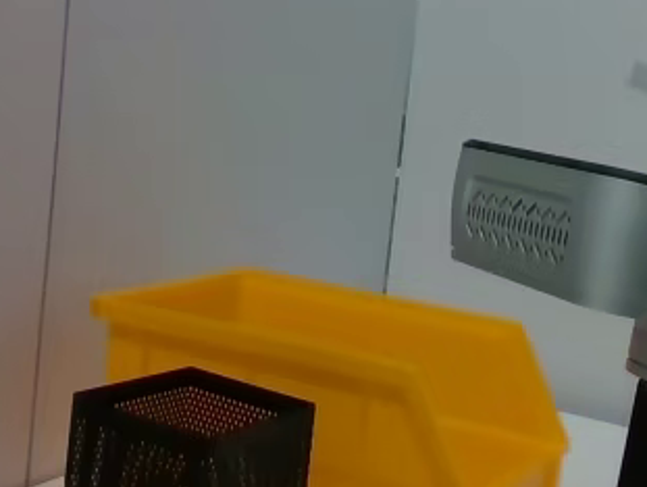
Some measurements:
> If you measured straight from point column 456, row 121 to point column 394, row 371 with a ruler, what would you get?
Roughly 19.1 inches.
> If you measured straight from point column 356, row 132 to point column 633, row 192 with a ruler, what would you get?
Roughly 22.6 inches.
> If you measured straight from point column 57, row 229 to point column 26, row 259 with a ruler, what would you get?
Roughly 1.0 inches.
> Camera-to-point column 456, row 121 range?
Roughly 40.4 inches.
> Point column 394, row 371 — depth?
Roughly 22.6 inches.
